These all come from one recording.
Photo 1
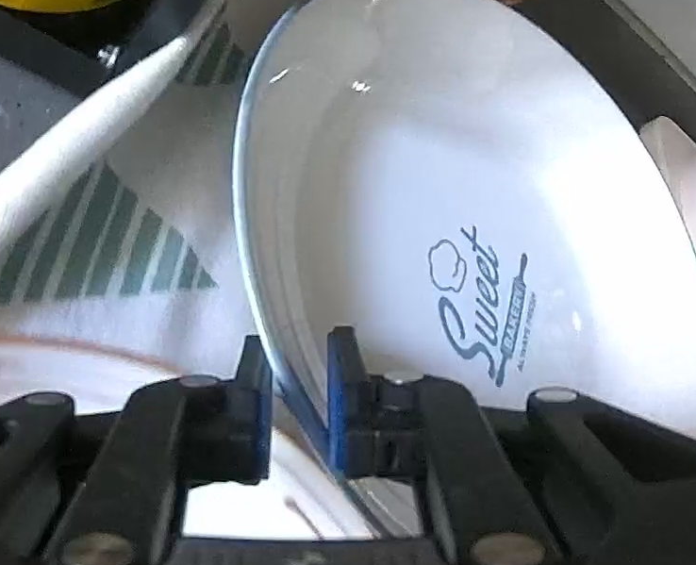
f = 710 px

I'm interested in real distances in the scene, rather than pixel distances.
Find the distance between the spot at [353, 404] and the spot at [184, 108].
14.6 cm

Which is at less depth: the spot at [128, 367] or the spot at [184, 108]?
The spot at [128, 367] is in front.

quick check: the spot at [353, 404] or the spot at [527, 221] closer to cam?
the spot at [353, 404]

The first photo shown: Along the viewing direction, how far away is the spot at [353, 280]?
I'd estimate 19.2 cm.

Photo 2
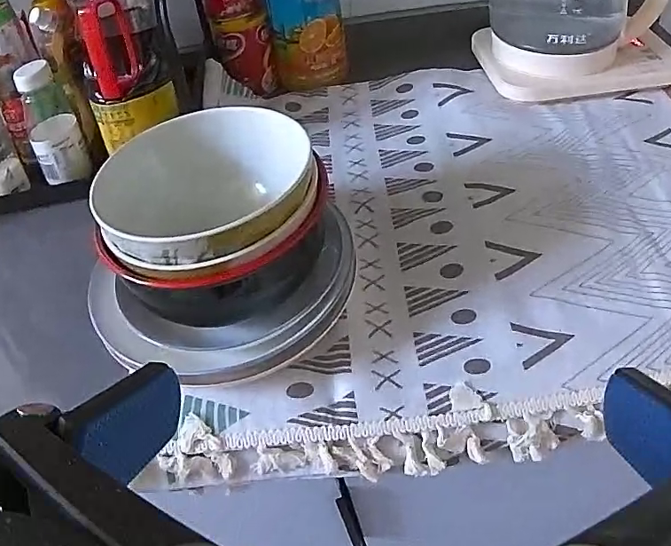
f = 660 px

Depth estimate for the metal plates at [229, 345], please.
Looks like 41.7 cm.

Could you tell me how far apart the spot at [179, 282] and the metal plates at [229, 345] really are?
Around 5.8 cm.

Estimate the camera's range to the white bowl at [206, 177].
The white bowl at [206, 177] sits about 47.9 cm away.

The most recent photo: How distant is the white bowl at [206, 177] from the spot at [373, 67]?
Approximately 32.6 cm.

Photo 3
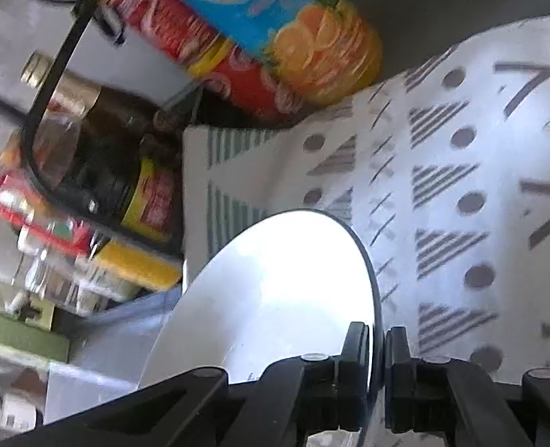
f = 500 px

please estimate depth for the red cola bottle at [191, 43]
About 37.2 cm.

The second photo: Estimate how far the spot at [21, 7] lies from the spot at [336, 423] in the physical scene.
Looks like 61.4 cm.

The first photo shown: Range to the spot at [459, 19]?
Maybe 21.9 cm.

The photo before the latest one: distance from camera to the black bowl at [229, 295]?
Somewhere near 40.8 cm.

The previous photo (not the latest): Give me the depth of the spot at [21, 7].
Around 68.2 cm.

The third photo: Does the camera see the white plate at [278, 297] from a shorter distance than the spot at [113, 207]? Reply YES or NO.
YES

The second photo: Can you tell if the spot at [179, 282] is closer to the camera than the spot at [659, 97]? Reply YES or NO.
YES

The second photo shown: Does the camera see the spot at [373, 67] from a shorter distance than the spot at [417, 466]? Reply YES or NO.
NO

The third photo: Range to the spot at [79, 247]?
37.4 cm from the camera.

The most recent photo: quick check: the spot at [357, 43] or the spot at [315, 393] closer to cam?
The spot at [315, 393] is closer to the camera.

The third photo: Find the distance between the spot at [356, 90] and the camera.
Its depth is about 36.6 cm.

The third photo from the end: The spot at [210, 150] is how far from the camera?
Around 22.6 cm.

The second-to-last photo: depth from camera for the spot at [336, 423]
Close to 41.8 cm.

